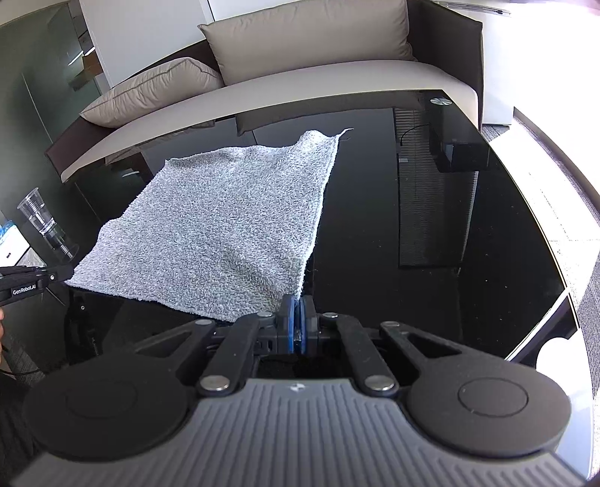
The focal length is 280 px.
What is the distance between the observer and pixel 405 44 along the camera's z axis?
92.8 centimetres

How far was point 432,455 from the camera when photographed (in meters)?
0.034

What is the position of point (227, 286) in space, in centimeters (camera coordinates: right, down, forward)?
(-5.2, 3.5, 19.6)

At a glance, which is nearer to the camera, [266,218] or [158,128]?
[266,218]

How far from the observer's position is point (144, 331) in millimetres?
187

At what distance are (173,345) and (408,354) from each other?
70 mm

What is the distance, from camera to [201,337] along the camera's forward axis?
79 millimetres

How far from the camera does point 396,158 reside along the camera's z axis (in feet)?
0.908

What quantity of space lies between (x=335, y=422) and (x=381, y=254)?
0.514ft

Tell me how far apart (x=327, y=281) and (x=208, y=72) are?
140.9 centimetres

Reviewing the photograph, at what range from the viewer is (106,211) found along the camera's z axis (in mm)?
385

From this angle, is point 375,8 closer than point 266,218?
No

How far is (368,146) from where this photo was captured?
30.6cm

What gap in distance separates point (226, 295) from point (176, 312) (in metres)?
0.046

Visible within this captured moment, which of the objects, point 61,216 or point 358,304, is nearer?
point 358,304

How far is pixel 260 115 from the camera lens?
1.630ft

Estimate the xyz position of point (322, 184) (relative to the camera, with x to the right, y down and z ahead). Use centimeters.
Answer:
(2.2, -5.0, 25.9)
